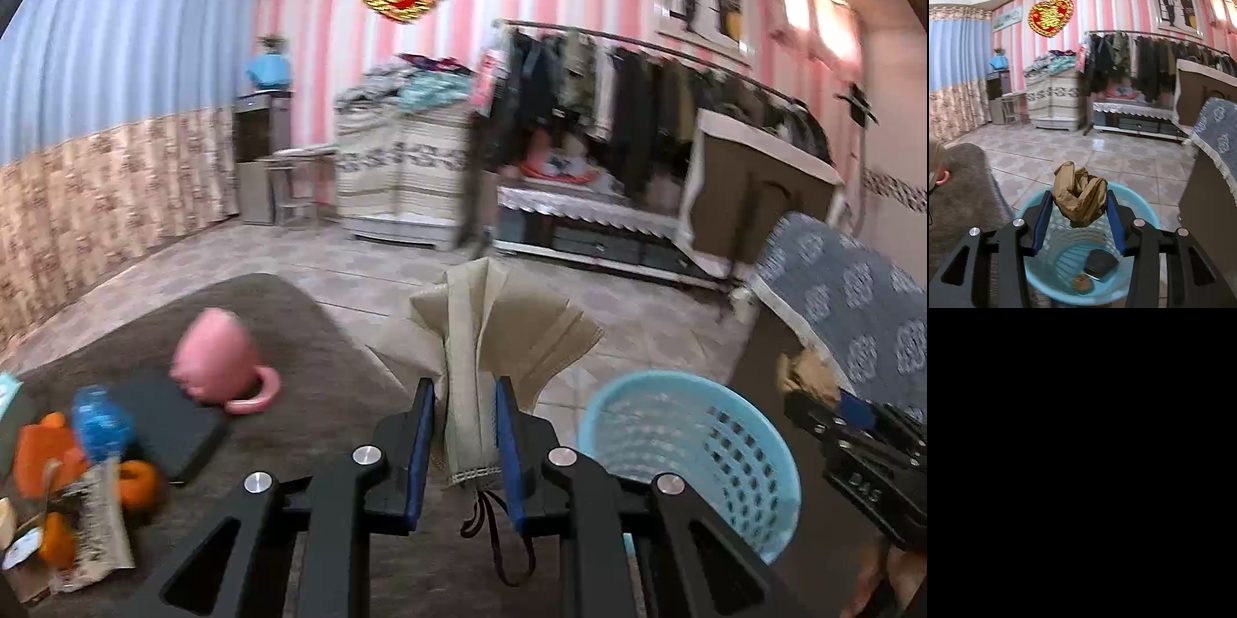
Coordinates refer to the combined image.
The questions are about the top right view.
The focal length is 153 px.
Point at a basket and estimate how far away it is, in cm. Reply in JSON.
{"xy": [1142, 214], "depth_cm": 25.4}
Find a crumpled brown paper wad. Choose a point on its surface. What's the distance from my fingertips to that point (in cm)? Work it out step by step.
Where the fingertips would meet: pixel (1079, 196), depth ≈ 12.9 cm
Crumpled brown paper wad: pixel (1080, 191), depth ≈ 11.2 cm
Forward = object depth - fingertip depth = 11.2 - 12.9 = -1.7 cm
Right of the fingertips ≈ 0.1 cm
Down from the fingertips ≈ -0.8 cm
Straight-line distance = √(forward² + right² + down²) = √((-1.7)² + 0.1² + (-0.8)²) = 1.9 cm
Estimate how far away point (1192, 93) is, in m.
1.115
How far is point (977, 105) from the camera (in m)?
2.311
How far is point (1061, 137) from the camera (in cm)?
186.1
